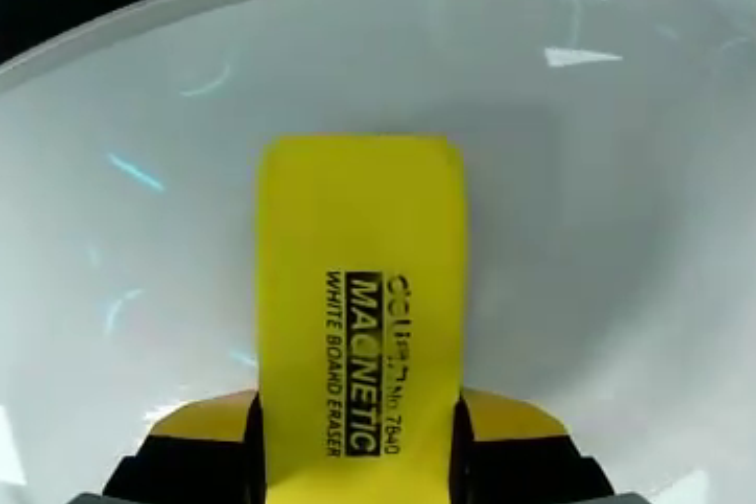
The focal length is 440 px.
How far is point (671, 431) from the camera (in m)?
0.112
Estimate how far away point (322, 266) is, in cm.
9.0
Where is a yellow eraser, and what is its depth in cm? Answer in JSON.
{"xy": [362, 214], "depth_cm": 9.1}
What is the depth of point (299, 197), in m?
0.091
